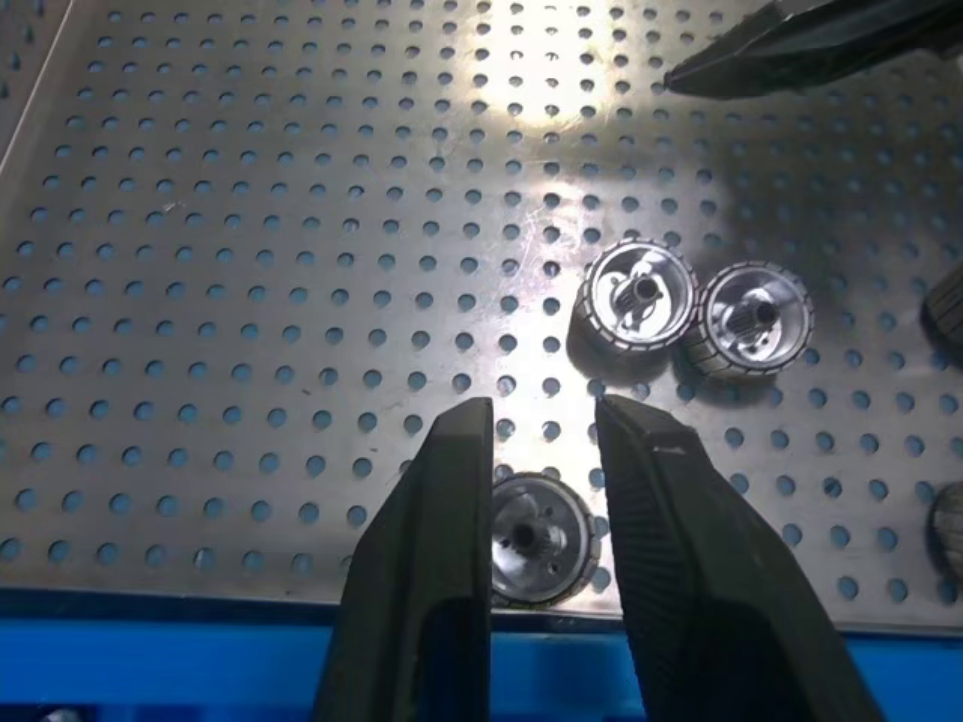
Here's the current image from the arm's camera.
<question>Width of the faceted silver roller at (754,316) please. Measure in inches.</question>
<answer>1.4 in</answer>
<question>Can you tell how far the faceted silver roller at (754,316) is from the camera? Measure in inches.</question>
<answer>7.4 in</answer>
